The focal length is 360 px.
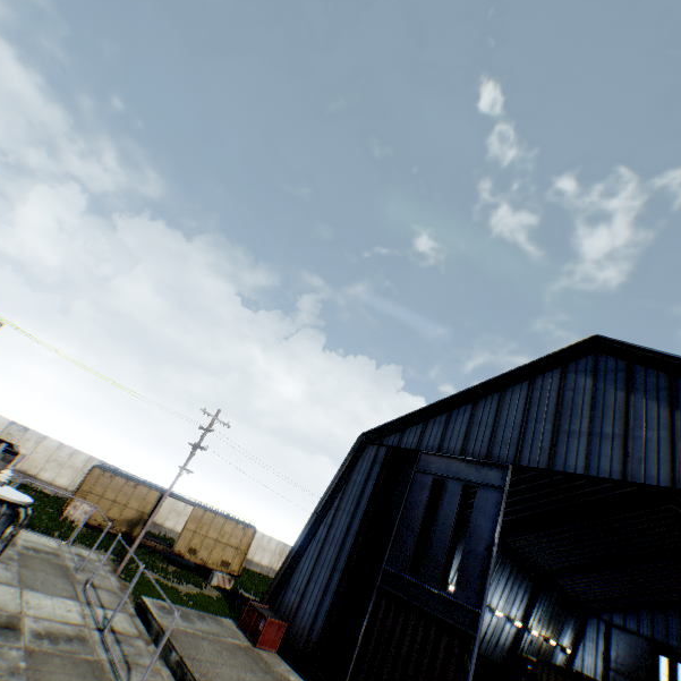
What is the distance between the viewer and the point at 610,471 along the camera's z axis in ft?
41.7

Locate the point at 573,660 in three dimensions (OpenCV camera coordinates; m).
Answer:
(28.29, 38.83, 42.47)

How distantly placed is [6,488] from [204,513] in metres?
18.7

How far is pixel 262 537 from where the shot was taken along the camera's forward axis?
4013 cm

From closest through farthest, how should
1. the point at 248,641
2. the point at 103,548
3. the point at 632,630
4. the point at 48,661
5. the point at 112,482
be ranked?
1. the point at 48,661
2. the point at 248,641
3. the point at 103,548
4. the point at 112,482
5. the point at 632,630

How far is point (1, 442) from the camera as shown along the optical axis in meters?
14.9

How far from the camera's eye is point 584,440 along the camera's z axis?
547 inches

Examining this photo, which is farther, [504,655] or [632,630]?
[632,630]

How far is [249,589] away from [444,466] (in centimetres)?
2186

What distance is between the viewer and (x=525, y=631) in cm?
3457

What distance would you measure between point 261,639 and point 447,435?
12.5 m

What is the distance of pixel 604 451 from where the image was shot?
520 inches

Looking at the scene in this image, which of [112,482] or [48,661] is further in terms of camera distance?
[112,482]

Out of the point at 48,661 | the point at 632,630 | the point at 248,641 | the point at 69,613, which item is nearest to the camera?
the point at 48,661

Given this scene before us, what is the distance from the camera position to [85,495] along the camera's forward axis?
25.5 metres

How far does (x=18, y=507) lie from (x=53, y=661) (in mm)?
4211

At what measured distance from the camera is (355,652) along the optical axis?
46.8ft

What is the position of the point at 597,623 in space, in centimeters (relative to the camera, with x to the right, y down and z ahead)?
(3164, 3496, 4315)

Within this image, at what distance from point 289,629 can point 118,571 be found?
941 cm

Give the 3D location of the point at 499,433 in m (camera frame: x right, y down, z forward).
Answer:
(7.28, 4.32, 16.35)

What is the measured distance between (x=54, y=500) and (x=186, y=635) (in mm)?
20780

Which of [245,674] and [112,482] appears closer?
[245,674]

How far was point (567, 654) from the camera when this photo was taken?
4247 cm
